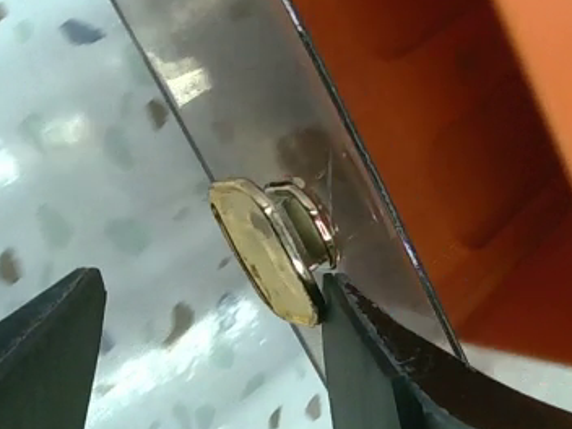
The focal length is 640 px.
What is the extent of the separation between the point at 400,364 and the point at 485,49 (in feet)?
0.578

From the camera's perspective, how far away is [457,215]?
0.227 m

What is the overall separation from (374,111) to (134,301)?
0.385 feet

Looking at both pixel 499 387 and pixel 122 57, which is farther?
pixel 122 57

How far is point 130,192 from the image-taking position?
0.803 feet

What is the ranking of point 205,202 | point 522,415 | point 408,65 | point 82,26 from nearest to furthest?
point 522,415, point 408,65, point 82,26, point 205,202

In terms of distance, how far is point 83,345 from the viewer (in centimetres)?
12.7

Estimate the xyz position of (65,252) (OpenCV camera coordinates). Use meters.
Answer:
(-0.082, 0.014, 0.231)

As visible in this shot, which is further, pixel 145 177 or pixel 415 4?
pixel 145 177

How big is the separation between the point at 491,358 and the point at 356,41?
0.361 feet

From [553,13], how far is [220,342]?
177 mm

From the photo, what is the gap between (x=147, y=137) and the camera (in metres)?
0.249

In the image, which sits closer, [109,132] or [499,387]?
[499,387]

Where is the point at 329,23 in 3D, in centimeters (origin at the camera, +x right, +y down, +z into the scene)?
(1.3, -6.0, 19.7)

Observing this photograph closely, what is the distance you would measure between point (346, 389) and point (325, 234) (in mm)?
39

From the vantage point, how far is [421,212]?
21.7cm

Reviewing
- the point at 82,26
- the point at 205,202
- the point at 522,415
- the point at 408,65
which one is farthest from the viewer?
the point at 205,202

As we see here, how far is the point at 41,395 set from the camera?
0.100 meters

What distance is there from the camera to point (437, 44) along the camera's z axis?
22.3 centimetres

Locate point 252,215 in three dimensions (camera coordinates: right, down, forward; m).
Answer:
(-0.008, 0.000, 0.143)

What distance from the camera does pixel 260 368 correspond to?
27.6 centimetres

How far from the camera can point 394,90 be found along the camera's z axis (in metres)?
0.211
